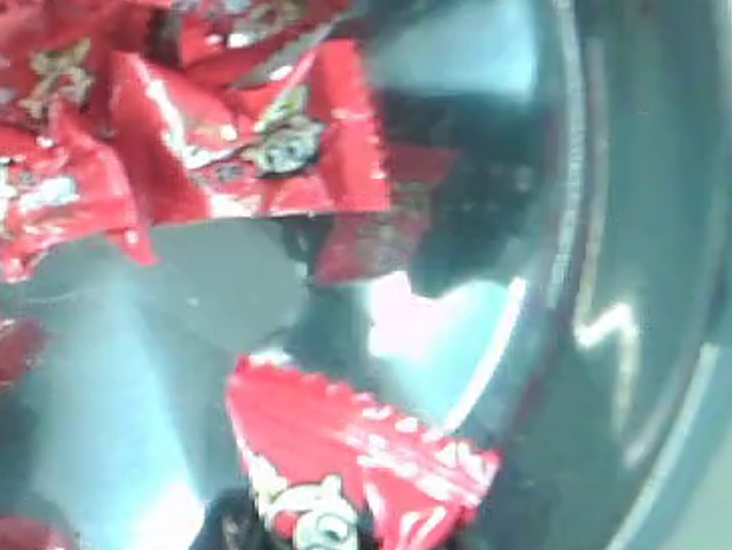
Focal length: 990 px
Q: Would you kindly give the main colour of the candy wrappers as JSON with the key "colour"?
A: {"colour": "red"}
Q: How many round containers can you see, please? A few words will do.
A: One round container.
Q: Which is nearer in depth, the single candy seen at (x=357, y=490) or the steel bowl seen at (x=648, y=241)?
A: the single candy
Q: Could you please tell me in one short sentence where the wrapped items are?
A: The wrapped items are inside a shiny round container.
